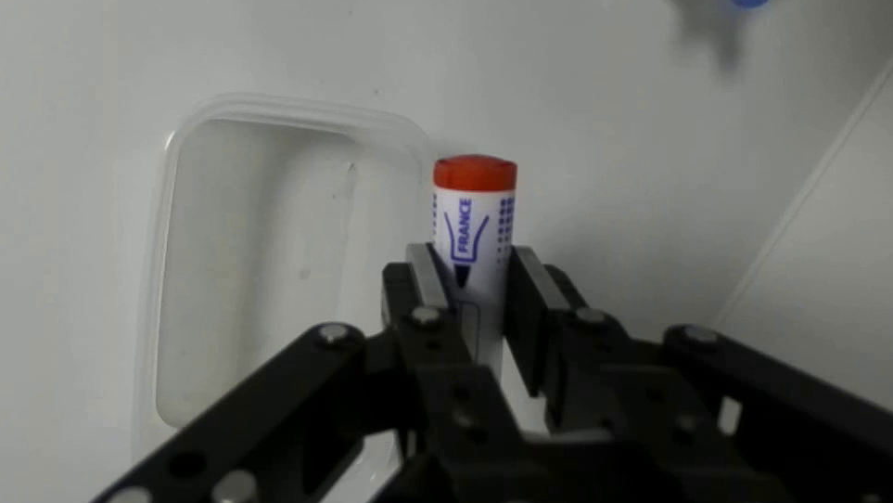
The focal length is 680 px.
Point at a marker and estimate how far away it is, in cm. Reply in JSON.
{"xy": [472, 177], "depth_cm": 15.8}
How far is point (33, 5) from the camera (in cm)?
24.2
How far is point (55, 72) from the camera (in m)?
0.25
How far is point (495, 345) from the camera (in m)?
0.16
